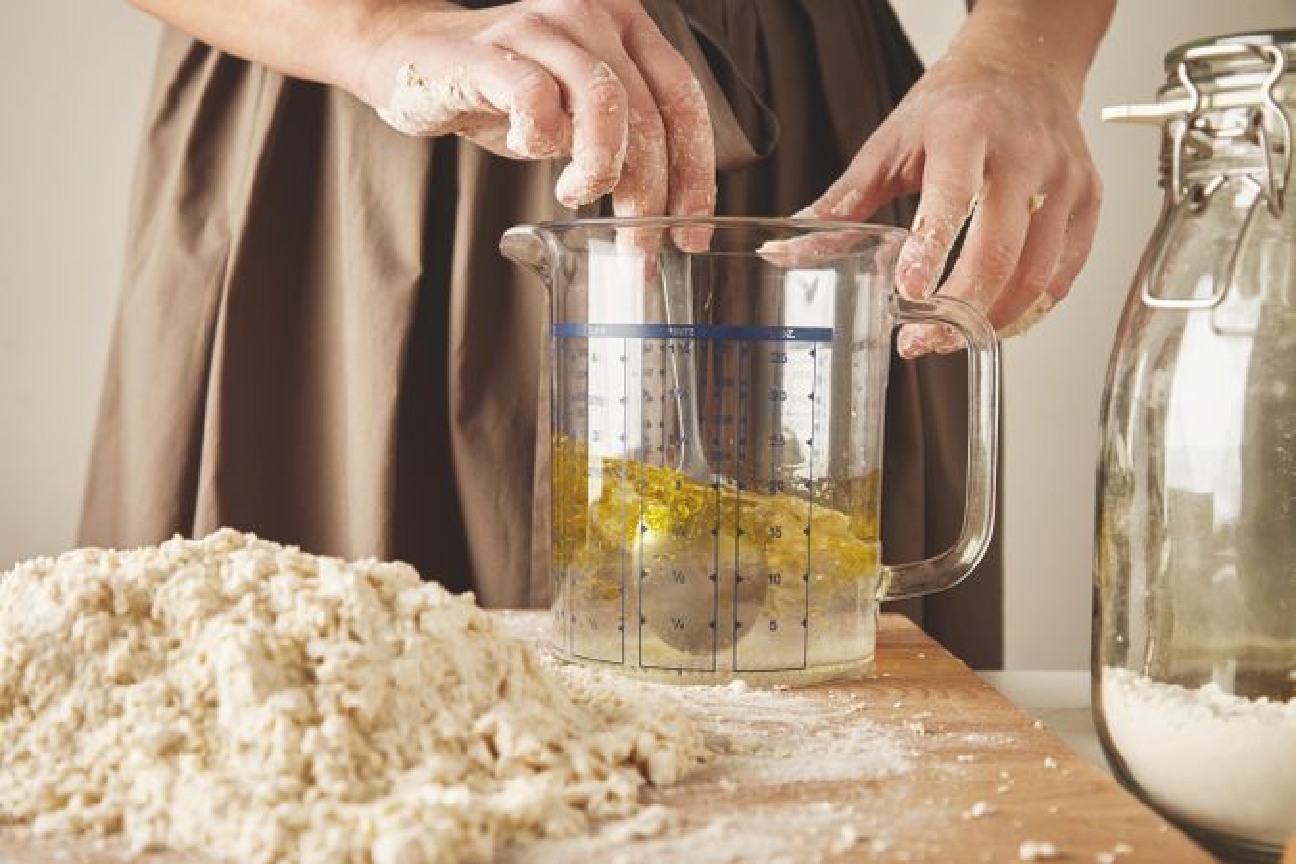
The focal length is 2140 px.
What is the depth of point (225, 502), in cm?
97.8
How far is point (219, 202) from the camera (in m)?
1.00
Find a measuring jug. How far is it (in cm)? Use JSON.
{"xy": [732, 442], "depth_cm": 71.4}
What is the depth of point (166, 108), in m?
1.02
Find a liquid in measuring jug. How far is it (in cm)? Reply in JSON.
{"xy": [711, 571], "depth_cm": 71.6}
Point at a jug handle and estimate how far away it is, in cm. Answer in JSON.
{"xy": [978, 452], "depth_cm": 75.3}
